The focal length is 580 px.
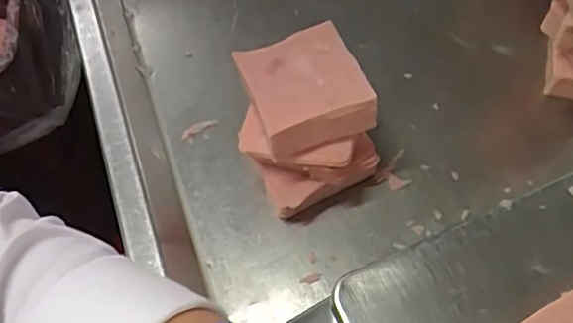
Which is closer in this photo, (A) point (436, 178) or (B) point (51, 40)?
(A) point (436, 178)

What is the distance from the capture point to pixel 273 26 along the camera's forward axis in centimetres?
60.8

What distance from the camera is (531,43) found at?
603 mm

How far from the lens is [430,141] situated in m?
0.521

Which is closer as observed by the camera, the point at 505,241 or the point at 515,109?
the point at 505,241

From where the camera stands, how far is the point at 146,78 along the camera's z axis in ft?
1.940

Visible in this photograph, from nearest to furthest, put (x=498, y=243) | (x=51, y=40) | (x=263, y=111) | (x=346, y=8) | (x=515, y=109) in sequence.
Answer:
(x=498, y=243) < (x=263, y=111) < (x=515, y=109) < (x=346, y=8) < (x=51, y=40)

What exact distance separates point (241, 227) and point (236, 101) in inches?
5.04

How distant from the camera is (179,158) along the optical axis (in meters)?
0.531

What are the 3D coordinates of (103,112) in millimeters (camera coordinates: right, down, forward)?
(-173, -46, 548)

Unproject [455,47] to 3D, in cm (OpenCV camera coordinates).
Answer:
(16.9, -11.5, 57.9)

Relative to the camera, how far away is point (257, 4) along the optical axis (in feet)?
2.025

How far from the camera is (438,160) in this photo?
510 mm

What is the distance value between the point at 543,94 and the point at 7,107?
2.073ft

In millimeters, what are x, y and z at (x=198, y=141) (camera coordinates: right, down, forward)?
(-81, -19, 534)

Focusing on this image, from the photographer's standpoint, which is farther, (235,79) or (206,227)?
(235,79)

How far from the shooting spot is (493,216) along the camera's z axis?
33.6cm

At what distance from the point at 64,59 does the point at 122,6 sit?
0.231 m

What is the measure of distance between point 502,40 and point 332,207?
271 millimetres

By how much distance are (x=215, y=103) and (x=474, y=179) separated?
0.247 metres

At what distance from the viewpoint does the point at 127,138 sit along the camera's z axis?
524 millimetres

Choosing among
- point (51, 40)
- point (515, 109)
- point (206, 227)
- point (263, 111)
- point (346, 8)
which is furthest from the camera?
point (51, 40)

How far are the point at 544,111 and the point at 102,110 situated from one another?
0.419 metres
